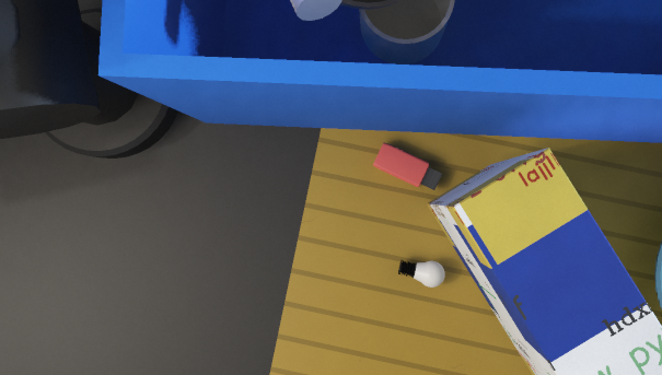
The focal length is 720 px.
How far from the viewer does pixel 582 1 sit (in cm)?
54.8

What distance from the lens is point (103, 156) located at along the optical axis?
0.545 m

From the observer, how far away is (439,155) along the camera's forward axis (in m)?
0.557

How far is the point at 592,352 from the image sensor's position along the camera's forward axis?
362 mm

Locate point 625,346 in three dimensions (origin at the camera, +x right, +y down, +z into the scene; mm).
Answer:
(148, 80, 361)

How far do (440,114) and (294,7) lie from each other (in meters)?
0.111

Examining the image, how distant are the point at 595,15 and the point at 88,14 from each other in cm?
38.5

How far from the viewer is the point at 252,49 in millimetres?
564

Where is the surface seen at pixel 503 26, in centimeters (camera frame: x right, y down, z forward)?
(13.4, -12.4, 55.2)

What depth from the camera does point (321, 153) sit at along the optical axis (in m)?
0.563

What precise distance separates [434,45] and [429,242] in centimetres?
15.0

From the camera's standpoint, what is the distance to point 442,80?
339 millimetres

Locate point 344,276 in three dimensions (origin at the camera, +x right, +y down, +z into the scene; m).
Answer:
(0.010, 0.069, 0.560)

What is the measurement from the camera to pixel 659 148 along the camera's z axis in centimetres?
54.6

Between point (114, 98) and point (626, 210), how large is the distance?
387 millimetres

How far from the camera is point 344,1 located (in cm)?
43.9
